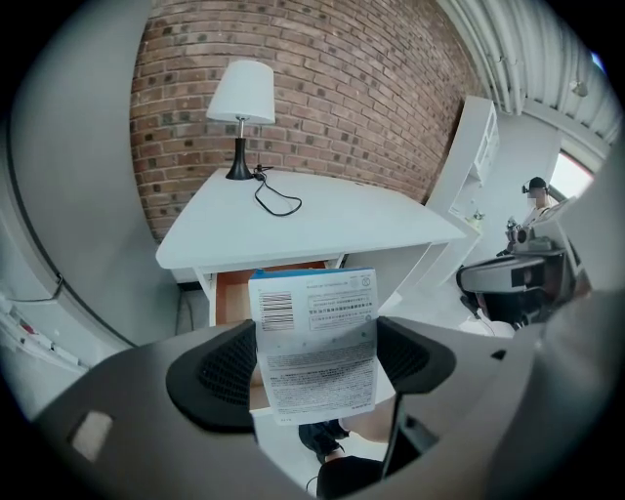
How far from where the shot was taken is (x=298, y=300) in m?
0.081

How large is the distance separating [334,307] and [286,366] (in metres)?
0.049

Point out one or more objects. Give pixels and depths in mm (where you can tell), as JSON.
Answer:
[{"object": "lamp", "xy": [241, 93]}, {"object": "box", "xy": [318, 337], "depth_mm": 78}]

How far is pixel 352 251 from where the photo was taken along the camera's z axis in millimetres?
264

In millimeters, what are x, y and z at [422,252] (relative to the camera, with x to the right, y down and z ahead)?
(513, 23, 623)

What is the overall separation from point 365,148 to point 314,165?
0.344 m

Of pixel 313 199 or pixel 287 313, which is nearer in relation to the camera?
pixel 287 313

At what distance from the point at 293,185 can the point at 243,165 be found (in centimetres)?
18.6

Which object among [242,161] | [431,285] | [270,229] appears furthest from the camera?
[431,285]

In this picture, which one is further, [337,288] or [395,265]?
[395,265]

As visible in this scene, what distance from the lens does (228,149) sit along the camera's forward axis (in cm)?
51.9

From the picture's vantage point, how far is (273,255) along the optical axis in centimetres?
20.3

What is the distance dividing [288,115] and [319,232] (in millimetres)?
632

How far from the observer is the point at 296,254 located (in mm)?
218

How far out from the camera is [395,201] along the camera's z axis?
693mm

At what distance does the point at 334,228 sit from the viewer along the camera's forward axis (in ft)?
0.978

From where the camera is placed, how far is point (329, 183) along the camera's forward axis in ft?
2.145

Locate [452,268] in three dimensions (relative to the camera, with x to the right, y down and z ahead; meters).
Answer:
(1.408, 0.211, 1.194)
